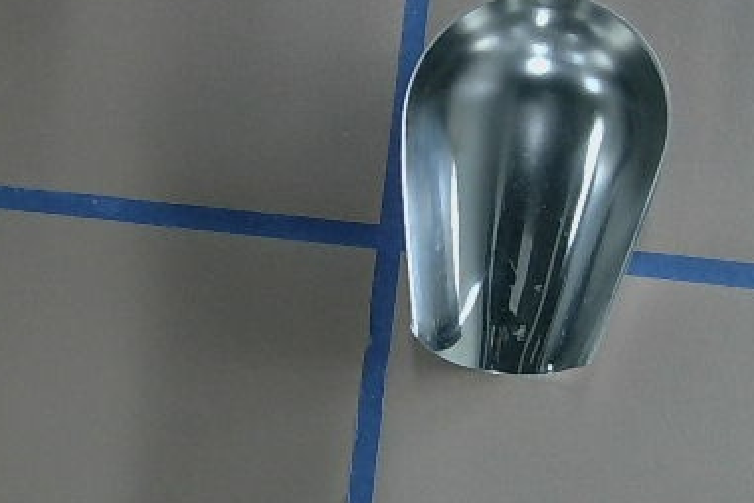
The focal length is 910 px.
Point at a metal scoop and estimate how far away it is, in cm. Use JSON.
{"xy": [535, 119], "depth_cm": 34.6}
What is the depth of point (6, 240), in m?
0.392
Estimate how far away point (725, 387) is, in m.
0.363
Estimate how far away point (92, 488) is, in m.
0.381
